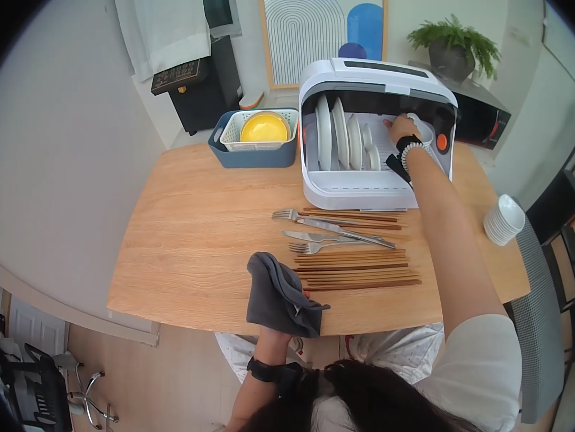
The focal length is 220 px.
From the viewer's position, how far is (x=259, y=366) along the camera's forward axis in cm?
32.1

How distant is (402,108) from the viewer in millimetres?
551

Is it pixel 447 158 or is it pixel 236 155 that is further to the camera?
pixel 236 155

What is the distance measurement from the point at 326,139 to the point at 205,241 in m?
0.356

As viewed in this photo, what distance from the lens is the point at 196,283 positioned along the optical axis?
0.439 m

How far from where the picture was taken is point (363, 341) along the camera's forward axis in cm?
74.8

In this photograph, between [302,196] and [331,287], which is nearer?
[331,287]

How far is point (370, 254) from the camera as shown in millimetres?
432

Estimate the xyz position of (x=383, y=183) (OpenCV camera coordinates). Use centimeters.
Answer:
(22.7, -8.1, 49.1)

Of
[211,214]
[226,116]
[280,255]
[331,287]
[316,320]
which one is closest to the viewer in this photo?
[316,320]

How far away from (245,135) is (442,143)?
1.765 ft

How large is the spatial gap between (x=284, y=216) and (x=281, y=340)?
277 millimetres

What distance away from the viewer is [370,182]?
0.493 m

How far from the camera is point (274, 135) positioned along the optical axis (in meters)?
0.603

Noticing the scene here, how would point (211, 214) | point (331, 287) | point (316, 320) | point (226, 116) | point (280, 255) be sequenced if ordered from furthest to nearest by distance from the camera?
1. point (226, 116)
2. point (211, 214)
3. point (280, 255)
4. point (331, 287)
5. point (316, 320)

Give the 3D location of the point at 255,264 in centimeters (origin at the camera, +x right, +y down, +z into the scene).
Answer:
(-5.4, 7.9, 35.6)

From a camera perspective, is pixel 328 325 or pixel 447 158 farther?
pixel 447 158

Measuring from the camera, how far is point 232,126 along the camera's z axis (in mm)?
610

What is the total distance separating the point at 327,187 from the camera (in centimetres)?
49.8

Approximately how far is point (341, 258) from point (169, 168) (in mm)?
608

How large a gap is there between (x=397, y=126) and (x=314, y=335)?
1.559ft

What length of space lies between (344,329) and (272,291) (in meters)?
0.156

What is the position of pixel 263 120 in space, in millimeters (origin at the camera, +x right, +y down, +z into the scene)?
(-70, -273, 592)
